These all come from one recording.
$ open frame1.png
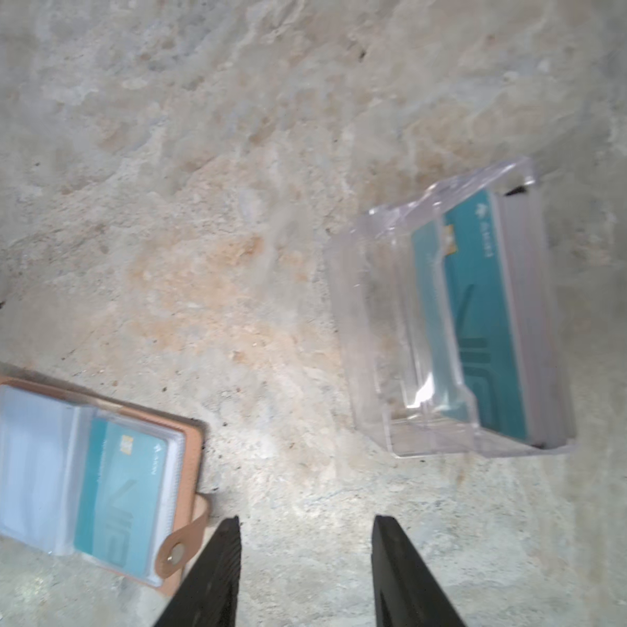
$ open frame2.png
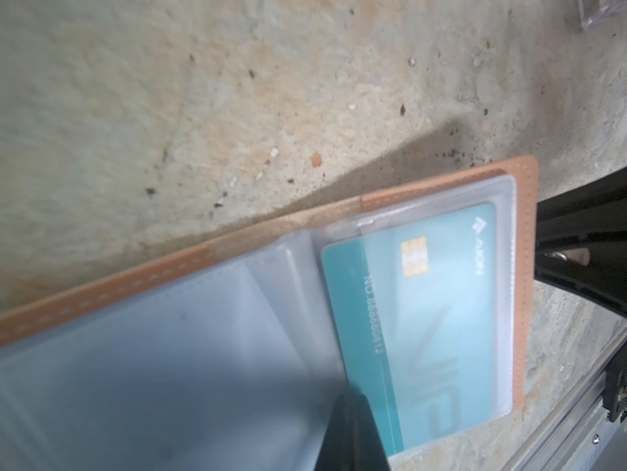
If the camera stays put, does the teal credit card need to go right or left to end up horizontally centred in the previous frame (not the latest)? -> Right
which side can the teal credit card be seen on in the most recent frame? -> Right
